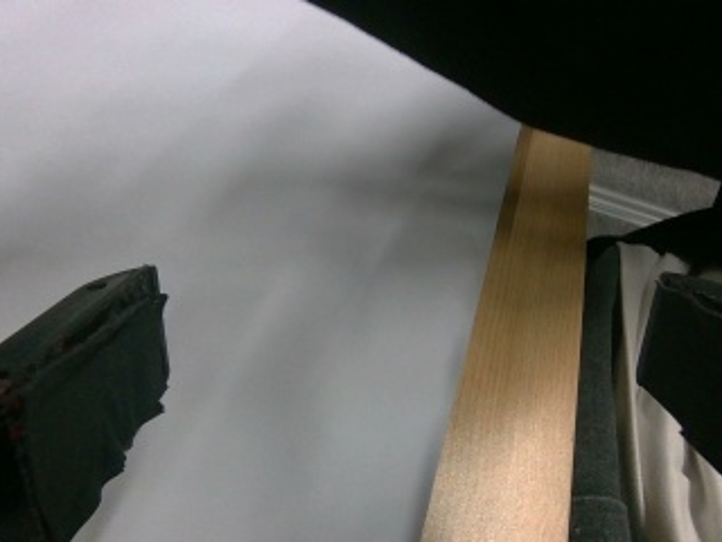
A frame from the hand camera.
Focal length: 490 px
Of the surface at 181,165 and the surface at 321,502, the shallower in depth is the surface at 321,502.
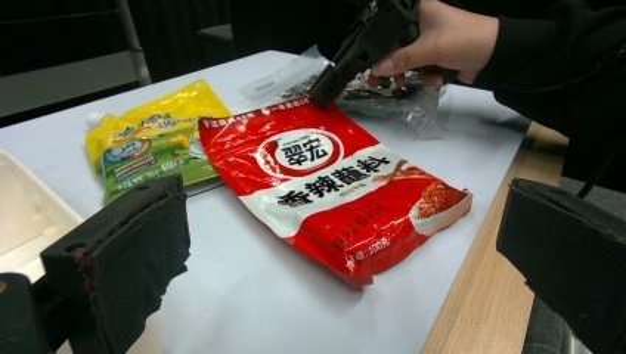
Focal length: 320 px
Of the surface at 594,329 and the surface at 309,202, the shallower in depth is the surface at 594,329.
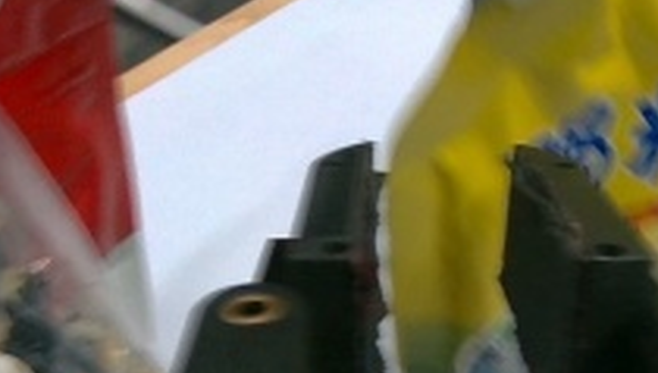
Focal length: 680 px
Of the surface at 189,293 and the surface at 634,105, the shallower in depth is the surface at 634,105.
